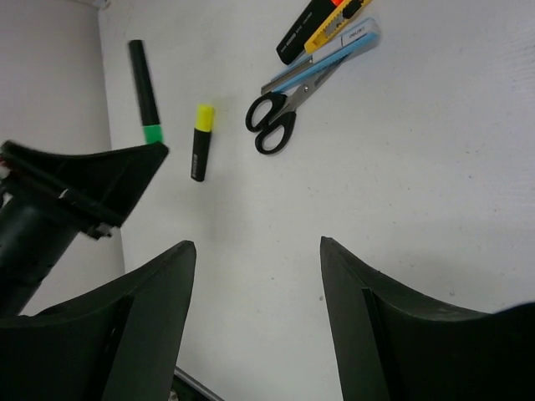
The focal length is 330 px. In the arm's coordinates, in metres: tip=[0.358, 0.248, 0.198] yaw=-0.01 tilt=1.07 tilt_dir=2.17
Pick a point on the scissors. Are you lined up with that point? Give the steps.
Scissors: pixel (281, 114)
Spot straight below the gripper: (414, 215)
Error right in the picture: about -0.136 m
Error up in the picture: about 0.098 m
Picture right, in the arm's axes = (cos(yaw), sin(yaw)) = (cos(-0.01), sin(-0.01)) = (1.000, -0.010)
Picture up, in the arm's axes = (-sin(yaw), cos(yaw)) = (0.010, 1.000)
Move = error right * picture right + error up * picture up = -0.136 * (1.000, -0.010) + 0.098 * (0.010, 1.000) = (-0.135, 0.099) m
Goal = tip + move = (0.358, 0.248) + (-0.135, 0.099) = (0.223, 0.347) m
Distance to move = sqrt((-0.135)^2 + 0.099^2) = 0.167 m
Lined up (within 0.02 m)? 0.167 >= 0.02, so no
